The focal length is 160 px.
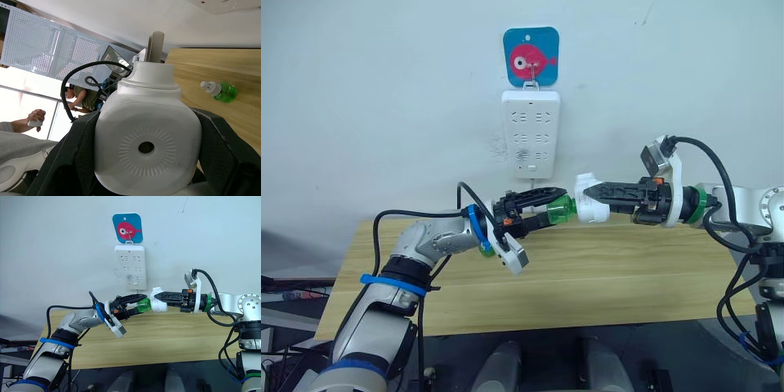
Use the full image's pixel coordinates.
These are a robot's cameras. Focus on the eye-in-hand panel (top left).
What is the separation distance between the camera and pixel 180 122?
3.01 inches

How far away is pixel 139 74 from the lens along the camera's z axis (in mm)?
83

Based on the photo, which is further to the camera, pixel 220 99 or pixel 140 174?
pixel 220 99

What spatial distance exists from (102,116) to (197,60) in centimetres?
51.2

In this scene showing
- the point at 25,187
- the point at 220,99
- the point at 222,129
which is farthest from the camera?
the point at 220,99

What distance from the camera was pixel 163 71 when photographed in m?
0.08

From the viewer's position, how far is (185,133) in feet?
0.26

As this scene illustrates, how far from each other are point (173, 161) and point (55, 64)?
1.37m

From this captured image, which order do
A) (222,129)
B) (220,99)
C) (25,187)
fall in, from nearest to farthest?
(222,129)
(25,187)
(220,99)

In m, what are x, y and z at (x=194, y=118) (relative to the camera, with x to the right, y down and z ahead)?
(0.032, 0.009, 0.079)

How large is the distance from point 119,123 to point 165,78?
3.3 cm

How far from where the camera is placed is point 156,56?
89mm

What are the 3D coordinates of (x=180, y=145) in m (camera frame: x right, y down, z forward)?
(0.025, 0.023, 0.079)

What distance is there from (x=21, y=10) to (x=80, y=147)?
1426mm

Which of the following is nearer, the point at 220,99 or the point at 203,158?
the point at 203,158

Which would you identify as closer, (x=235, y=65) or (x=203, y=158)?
(x=203, y=158)

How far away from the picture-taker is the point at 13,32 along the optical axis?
112.2 centimetres

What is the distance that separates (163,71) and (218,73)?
408 mm

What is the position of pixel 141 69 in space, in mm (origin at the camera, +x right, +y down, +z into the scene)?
(6, -16, 82)

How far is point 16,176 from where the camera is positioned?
0.822 ft

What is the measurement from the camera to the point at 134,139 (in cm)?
7.8

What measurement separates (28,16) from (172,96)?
4.608 feet

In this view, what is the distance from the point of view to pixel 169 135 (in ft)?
0.26
